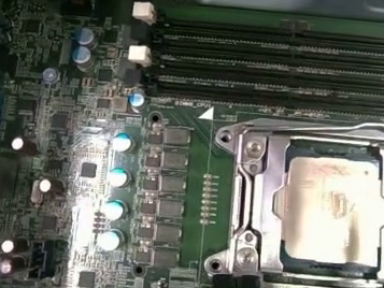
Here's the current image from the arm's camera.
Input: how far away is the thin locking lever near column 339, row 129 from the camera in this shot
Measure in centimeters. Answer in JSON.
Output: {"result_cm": 18.9}
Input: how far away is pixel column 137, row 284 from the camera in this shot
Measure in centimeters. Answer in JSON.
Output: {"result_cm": 18.2}
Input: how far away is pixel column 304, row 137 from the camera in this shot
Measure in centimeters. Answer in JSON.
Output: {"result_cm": 18.6}
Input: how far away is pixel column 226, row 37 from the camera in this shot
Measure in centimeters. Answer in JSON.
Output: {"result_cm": 19.6}
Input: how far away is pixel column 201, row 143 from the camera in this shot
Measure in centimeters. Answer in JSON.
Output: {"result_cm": 19.0}
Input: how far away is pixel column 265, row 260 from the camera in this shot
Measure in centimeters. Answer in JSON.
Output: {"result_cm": 17.7}
